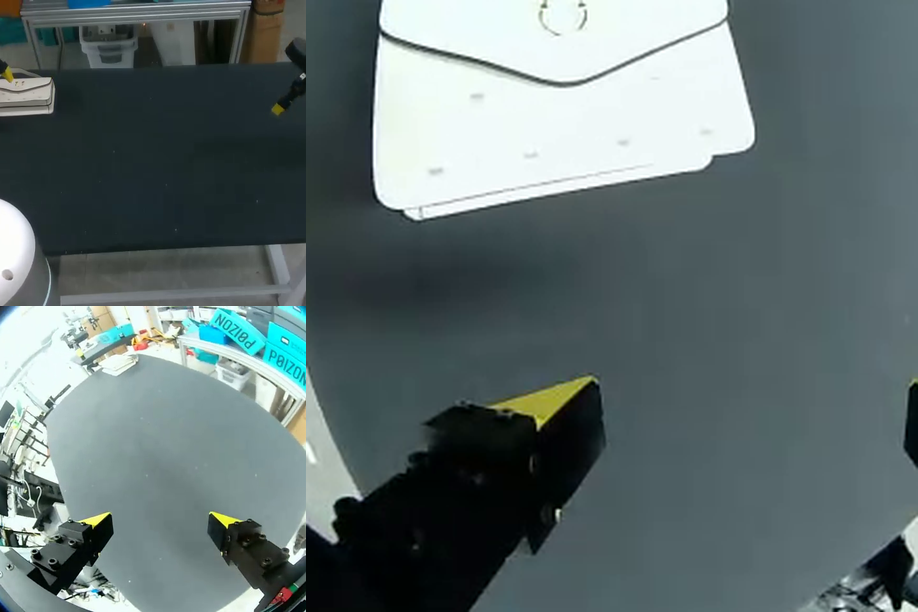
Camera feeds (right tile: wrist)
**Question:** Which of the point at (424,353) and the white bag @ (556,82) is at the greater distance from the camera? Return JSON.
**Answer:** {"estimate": "point at (424,353)"}

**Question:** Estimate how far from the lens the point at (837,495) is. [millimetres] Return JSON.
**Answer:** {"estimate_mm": 366}

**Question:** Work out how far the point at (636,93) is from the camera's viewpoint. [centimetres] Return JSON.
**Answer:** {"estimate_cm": 20.4}

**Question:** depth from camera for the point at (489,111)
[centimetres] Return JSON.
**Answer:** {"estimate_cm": 18.8}

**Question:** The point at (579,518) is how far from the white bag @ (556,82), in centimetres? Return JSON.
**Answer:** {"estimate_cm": 27.5}

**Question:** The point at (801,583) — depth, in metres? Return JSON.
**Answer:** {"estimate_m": 0.375}

